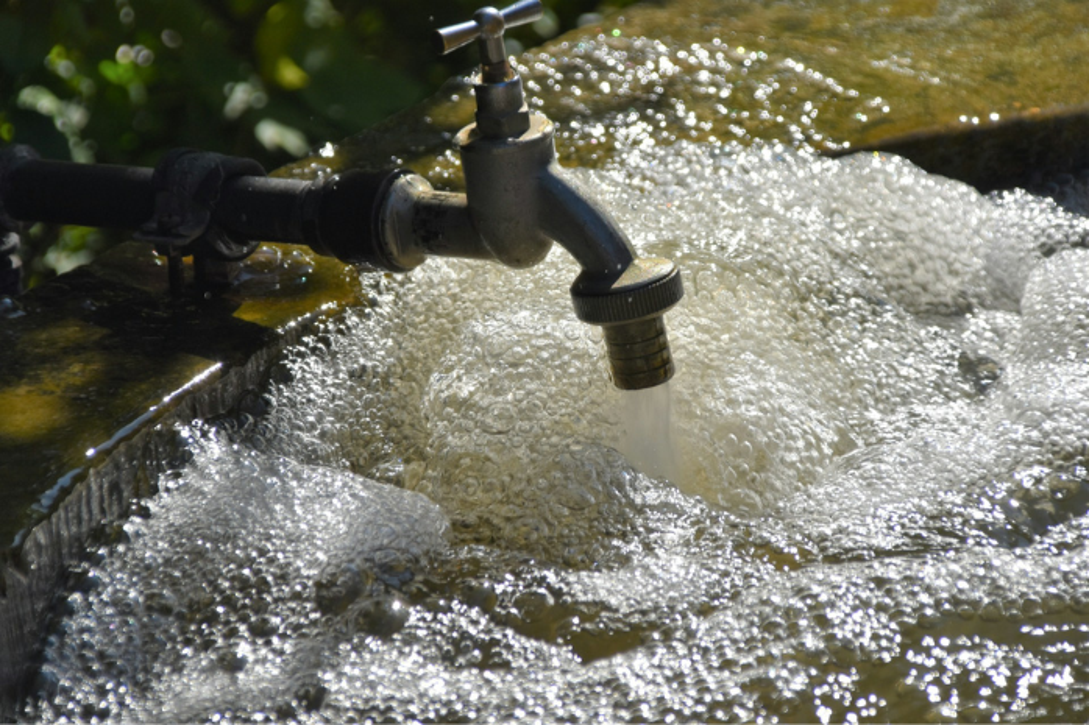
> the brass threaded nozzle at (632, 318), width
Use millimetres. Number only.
32
